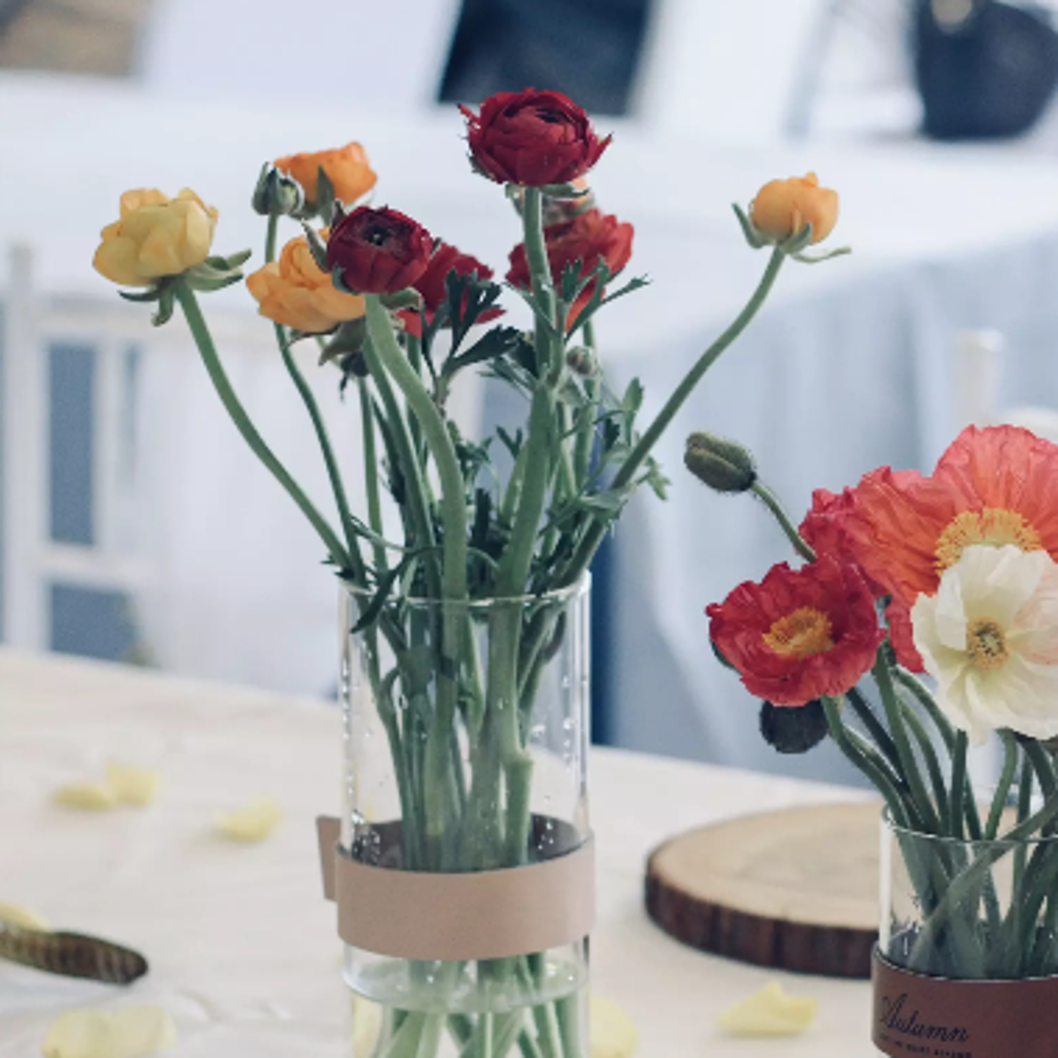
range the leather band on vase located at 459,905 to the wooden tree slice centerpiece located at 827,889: 1.3 ft
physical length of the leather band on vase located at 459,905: 0.3 ft
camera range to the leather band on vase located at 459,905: 4.0 ft
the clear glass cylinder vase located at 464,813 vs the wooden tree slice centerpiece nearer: The clear glass cylinder vase
